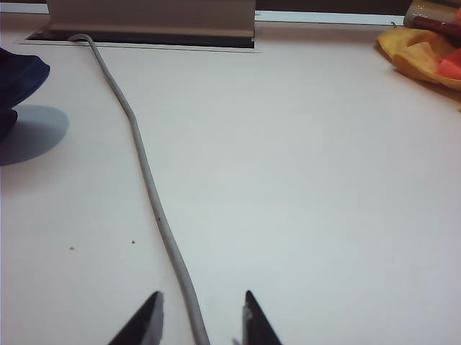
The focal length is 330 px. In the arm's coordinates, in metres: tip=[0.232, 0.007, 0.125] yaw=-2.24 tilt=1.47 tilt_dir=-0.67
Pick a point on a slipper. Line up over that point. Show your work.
Slipper: at (18, 72)
Spot straight below the gripper: below the image
Error right in the image: about -0.173 m
Error up in the image: about 0.206 m
Image right, in the arm's axes = (cos(yaw), sin(yaw)) = (cos(-2.24), sin(-2.24)) = (-0.620, -0.784)
Image up, in the arm's axes = (-sin(yaw), cos(yaw)) = (0.784, -0.620)
Move = error right * image right + error up * image up = -0.173 * (-0.620, -0.784) + 0.206 * (0.784, -0.620) = (0.269, 0.008) m
New position = tip + move = (0.232, 0.007) + (0.269, 0.008) = (0.501, 0.015) m
Length of the move = sqrt(0.269^2 + 0.008^2) = 0.269 m
Lined up before the move (within 0.02 m)? 0.269 >= 0.02, so no
